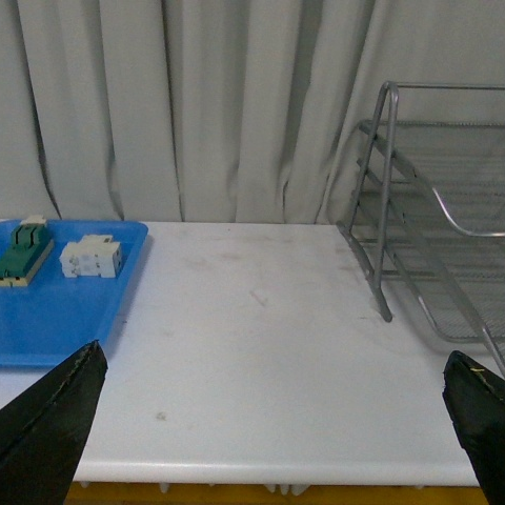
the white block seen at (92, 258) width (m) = 0.084
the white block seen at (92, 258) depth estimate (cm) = 57.9
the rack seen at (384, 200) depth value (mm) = 522
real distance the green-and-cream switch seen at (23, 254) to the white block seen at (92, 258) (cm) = 10.8
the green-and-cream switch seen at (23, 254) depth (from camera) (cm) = 60.0
